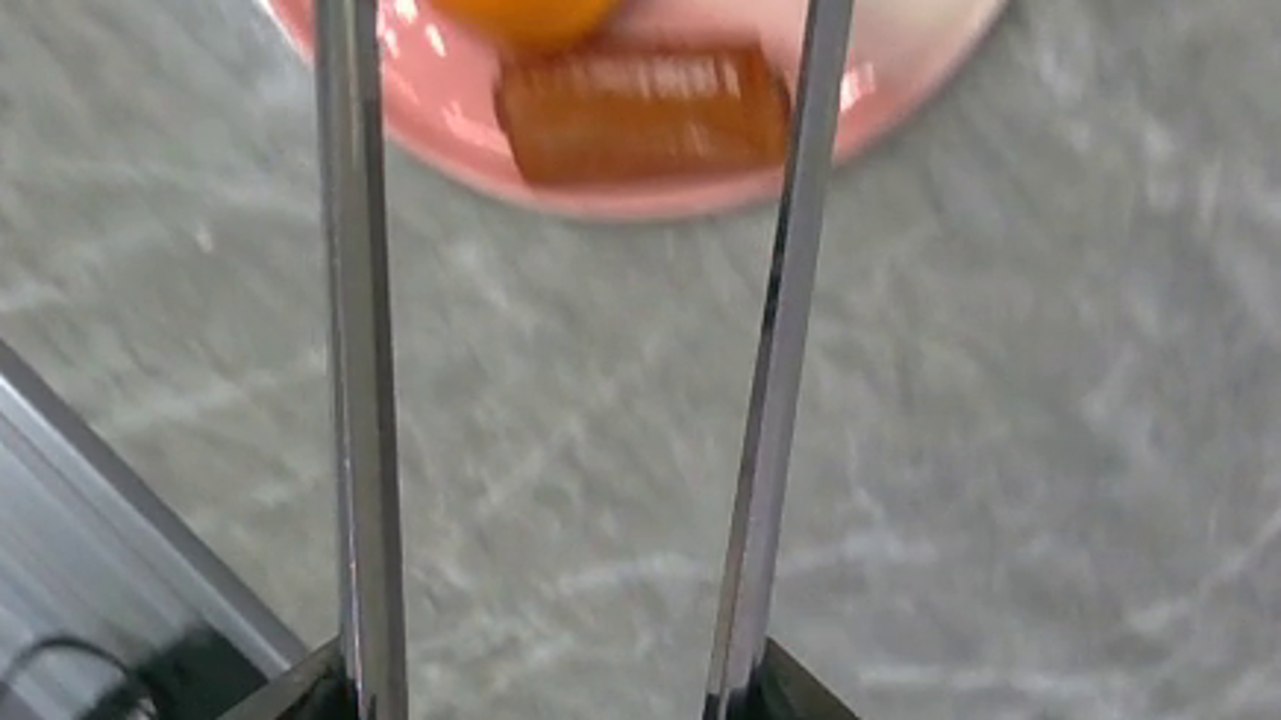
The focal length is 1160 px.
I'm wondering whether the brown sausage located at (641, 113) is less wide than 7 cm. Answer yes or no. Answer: Yes.
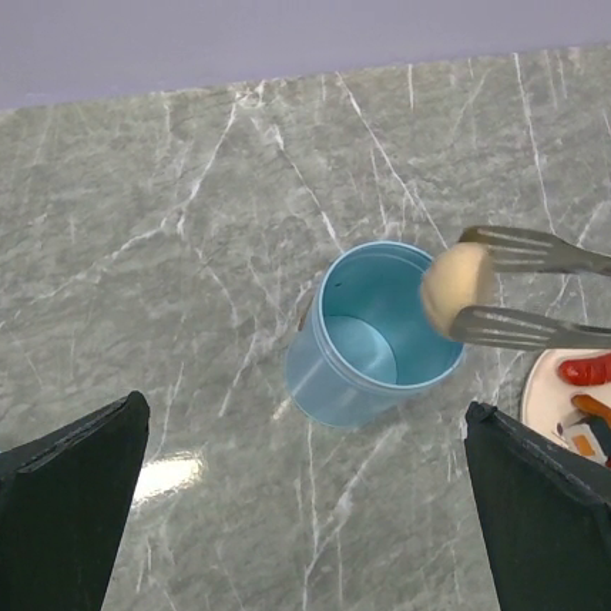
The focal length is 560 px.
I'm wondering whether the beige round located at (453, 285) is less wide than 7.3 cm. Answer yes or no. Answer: Yes.
